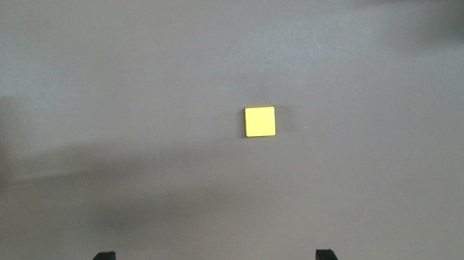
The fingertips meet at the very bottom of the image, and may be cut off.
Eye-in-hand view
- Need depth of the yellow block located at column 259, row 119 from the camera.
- 60 centimetres.
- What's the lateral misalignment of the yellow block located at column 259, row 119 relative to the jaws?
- 5 centimetres to the right.
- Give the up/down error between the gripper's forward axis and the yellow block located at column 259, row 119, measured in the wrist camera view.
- 4 centimetres up.
